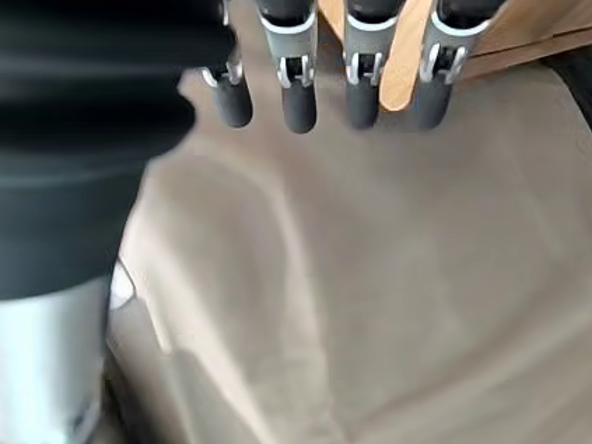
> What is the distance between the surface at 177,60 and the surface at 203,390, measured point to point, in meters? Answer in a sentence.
The segment joining the surface at 177,60 and the surface at 203,390 has a length of 0.309 m.
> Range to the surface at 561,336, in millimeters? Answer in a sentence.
From the viewpoint of this photo, the surface at 561,336 is 419 mm away.
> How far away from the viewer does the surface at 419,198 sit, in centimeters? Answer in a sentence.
From where the picture was taken, the surface at 419,198 is about 41.3 cm away.
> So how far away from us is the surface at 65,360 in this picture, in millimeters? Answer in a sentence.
Along the camera's viewing axis, the surface at 65,360 is 80 mm out.
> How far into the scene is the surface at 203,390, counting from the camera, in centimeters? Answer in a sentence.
Along the camera's viewing axis, the surface at 203,390 is 33.1 cm out.
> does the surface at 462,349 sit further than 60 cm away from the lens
No.
